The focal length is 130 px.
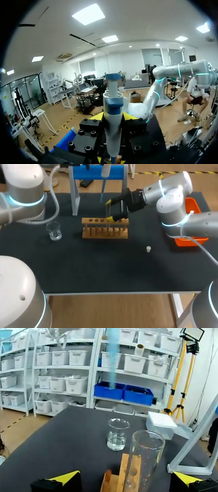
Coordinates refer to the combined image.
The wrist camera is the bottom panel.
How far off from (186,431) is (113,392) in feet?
4.395

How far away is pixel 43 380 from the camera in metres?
2.009

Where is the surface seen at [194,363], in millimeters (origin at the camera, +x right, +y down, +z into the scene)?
(1552, -948, 1858)

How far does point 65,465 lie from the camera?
0.294 metres

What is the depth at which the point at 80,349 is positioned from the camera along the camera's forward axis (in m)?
2.134

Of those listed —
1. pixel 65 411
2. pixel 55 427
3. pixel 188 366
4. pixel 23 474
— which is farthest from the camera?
pixel 188 366

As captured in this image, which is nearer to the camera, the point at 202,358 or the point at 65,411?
the point at 65,411

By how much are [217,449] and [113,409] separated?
5.843 feet

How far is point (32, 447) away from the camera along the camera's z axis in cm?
34.0

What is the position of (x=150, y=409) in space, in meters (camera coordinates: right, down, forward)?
(0.715, -0.015, 2.125)

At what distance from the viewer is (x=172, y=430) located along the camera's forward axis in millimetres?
447

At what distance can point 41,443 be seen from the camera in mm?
364

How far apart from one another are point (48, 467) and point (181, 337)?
190.9 centimetres

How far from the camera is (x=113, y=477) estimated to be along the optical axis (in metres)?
0.258

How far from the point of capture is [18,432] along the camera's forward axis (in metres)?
1.654

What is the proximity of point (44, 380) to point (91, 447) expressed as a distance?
2.074 m

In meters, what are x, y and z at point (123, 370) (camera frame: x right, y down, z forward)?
(0.183, -0.541, 1.673)

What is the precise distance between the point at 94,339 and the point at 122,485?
185.6 centimetres

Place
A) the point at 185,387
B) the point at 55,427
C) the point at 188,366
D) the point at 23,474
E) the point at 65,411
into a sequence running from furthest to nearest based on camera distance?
the point at 188,366 → the point at 185,387 → the point at 65,411 → the point at 55,427 → the point at 23,474

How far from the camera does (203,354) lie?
5.745 feet

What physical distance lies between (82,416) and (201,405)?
246.3cm

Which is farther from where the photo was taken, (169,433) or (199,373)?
(199,373)

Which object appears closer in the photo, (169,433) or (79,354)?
(169,433)
